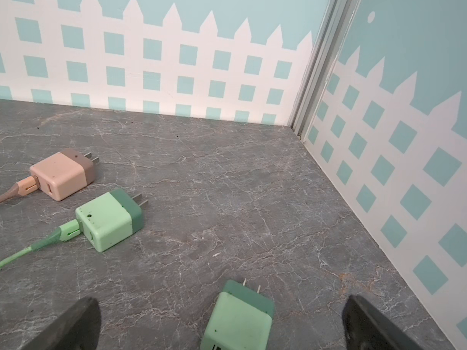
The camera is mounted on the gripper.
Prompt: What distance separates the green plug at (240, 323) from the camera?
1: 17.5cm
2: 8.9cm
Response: 1

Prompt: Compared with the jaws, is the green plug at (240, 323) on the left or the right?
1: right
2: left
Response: 1

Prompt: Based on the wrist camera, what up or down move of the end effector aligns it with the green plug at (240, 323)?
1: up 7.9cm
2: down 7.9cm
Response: 2

